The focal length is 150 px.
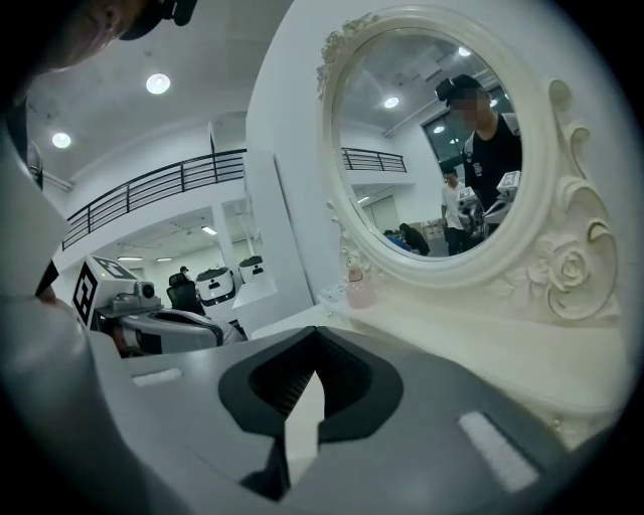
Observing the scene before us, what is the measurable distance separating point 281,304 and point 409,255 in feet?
3.283

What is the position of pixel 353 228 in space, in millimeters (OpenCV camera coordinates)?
(98, -79, 441)

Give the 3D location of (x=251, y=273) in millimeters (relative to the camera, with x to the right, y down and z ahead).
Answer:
(-1086, 276, 2258)

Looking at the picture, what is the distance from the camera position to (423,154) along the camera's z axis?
0.795ft

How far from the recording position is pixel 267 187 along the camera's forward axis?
108.9 cm

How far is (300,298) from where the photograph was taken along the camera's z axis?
3.840 feet

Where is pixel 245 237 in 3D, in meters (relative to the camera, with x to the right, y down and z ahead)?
(-1.944, -0.454, 3.682)

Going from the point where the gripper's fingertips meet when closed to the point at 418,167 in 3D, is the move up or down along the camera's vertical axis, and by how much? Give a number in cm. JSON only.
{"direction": "up", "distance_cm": 23.9}

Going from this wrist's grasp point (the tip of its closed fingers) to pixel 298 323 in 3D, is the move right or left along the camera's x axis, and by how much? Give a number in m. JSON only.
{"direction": "left", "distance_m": 0.080}

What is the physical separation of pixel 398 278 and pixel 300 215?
76.5 centimetres

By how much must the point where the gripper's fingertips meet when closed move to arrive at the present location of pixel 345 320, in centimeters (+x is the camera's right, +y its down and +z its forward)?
(8.2, 14.0, 32.2)

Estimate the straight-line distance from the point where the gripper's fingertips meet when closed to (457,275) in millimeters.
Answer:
275

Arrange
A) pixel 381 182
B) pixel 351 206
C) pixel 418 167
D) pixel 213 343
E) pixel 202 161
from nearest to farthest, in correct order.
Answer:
pixel 213 343 → pixel 418 167 → pixel 381 182 → pixel 351 206 → pixel 202 161

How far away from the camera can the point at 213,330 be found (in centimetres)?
12.0

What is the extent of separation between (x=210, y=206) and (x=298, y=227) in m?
2.786

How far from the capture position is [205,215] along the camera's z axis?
118.19 inches

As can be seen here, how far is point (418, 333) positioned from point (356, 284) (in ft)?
0.634

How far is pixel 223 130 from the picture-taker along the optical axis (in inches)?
114.51

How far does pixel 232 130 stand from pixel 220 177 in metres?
1.536

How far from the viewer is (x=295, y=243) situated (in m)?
1.166

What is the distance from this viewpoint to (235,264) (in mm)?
2780

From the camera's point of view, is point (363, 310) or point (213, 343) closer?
point (213, 343)

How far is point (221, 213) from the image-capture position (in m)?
2.753

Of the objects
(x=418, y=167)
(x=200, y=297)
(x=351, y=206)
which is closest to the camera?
(x=418, y=167)

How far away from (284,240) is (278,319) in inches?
23.84

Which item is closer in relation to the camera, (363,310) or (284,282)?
(363,310)

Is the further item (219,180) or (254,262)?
(219,180)
